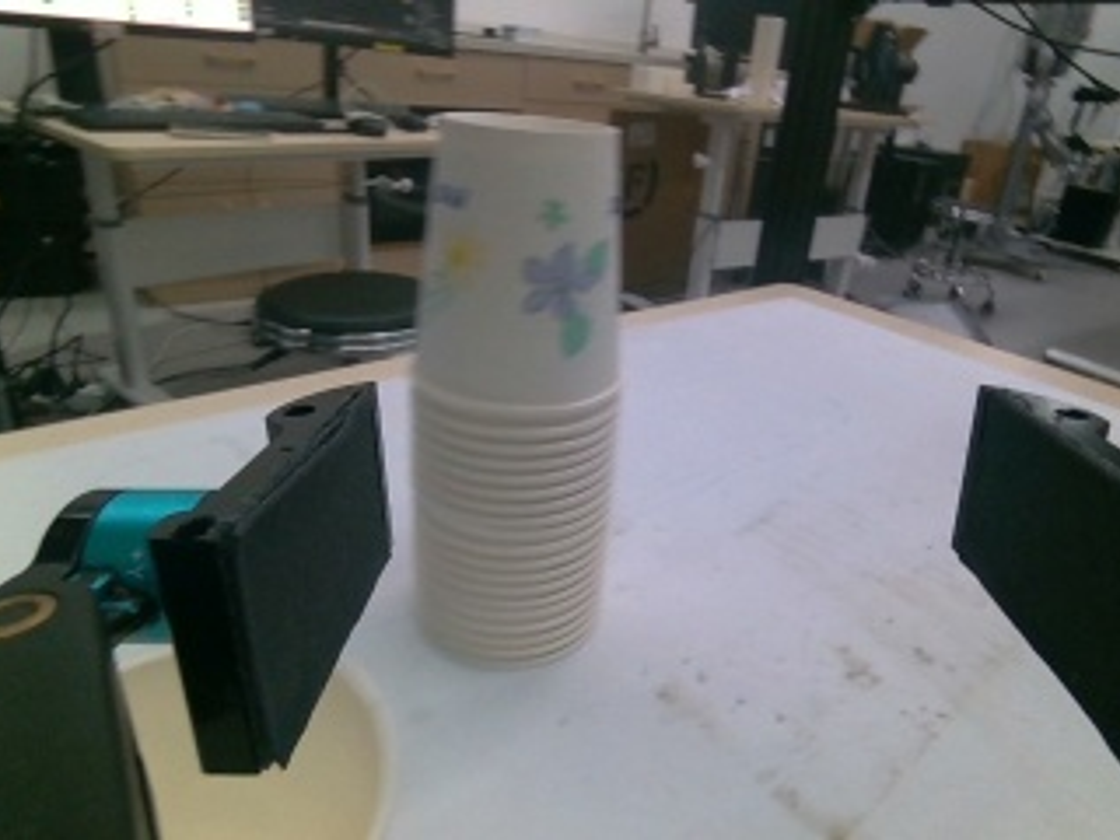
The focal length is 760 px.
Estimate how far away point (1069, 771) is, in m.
0.251
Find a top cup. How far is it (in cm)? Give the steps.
Pixel: (519, 288)
Endpoints: (514, 400), (537, 118)
Size in pixels = √((537 − 514)² + (400 − 118)²) = 283 px
Actual size ≈ 7.9 cm
Distance from the camera = focal length × actual size ÷ size in pixels = 760 × 7.9 ÷ 283 = 21.2 cm
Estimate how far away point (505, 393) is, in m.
0.226
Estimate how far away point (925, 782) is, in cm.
24.2
